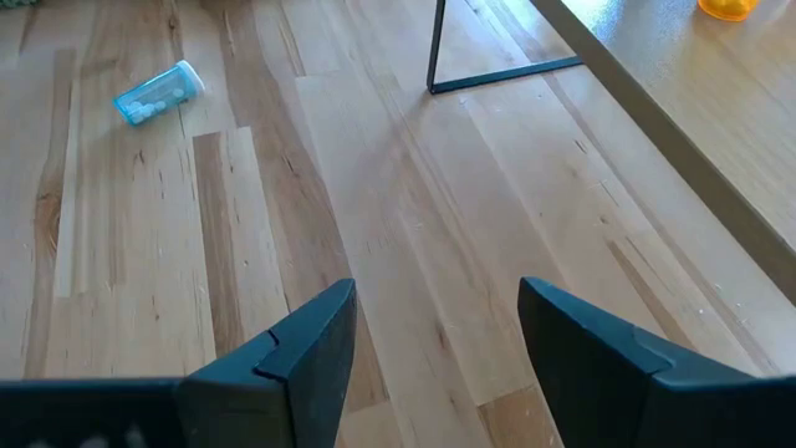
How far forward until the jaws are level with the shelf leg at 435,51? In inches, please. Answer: 10.3 inches
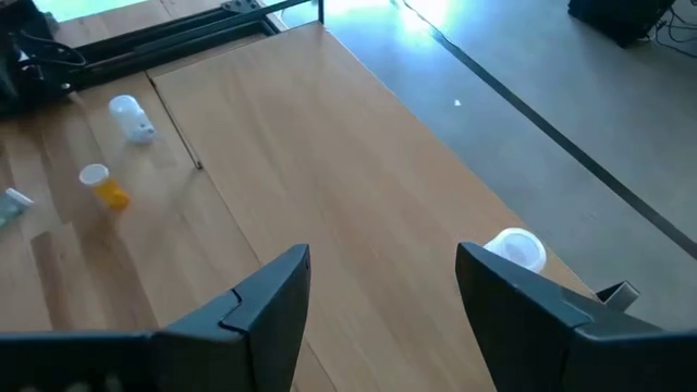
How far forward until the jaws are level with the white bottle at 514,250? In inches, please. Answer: 3.9 inches
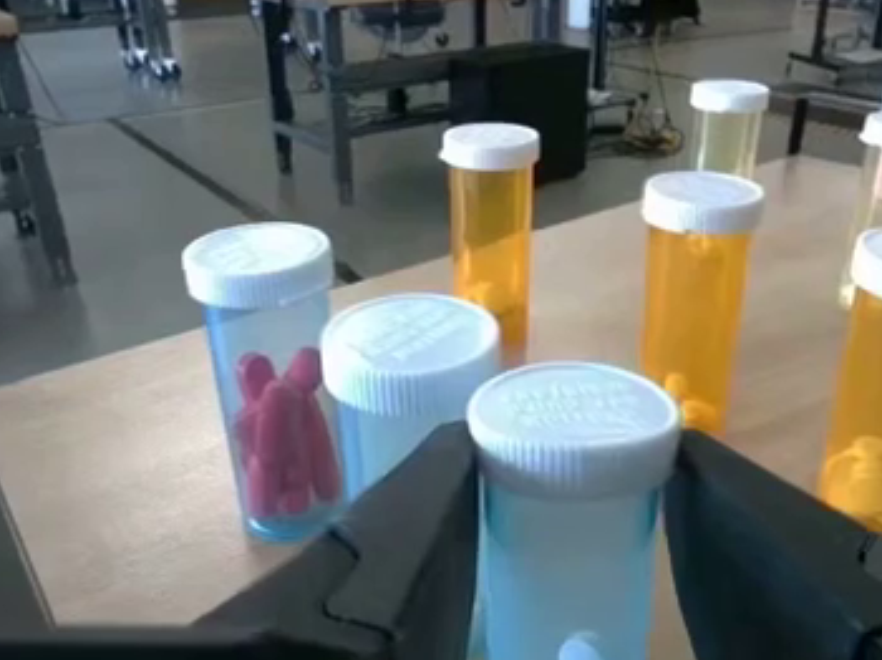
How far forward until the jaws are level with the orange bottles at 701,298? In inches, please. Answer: 3.3 inches
